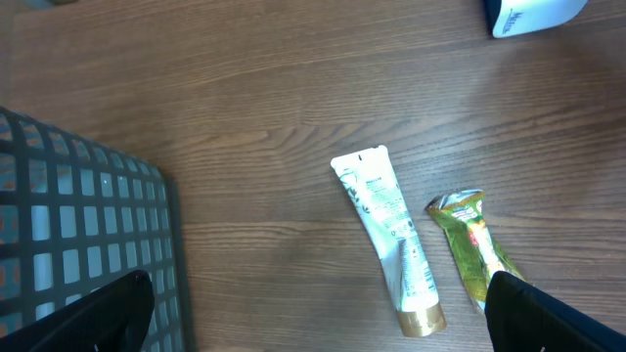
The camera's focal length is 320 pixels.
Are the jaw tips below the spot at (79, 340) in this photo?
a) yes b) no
b) no
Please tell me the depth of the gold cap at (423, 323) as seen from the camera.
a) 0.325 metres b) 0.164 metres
a) 0.325 metres
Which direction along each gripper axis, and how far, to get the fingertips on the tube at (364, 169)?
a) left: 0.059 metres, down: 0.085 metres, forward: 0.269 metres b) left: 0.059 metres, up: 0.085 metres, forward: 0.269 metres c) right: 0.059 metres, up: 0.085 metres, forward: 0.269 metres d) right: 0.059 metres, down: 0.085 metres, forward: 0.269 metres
d) right: 0.059 metres, down: 0.085 metres, forward: 0.269 metres
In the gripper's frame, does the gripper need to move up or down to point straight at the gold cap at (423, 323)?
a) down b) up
a) down
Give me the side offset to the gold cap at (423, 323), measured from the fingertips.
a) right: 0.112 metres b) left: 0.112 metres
a) right: 0.112 metres
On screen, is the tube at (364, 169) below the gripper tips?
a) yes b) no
b) no
